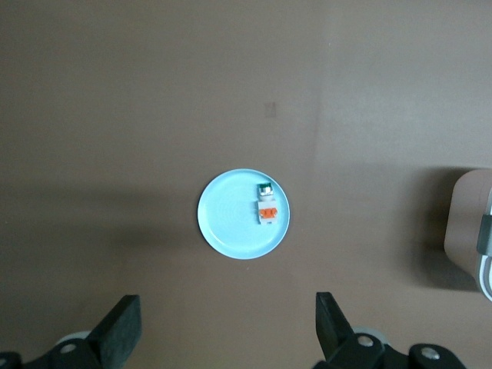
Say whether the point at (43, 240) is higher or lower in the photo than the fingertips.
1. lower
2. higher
2. higher
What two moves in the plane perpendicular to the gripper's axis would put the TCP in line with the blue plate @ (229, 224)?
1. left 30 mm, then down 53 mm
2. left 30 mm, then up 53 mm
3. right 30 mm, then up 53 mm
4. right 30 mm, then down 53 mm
1. left 30 mm, then down 53 mm
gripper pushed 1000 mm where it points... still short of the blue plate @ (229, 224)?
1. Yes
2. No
2. No
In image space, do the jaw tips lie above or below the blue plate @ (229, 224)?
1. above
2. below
2. below
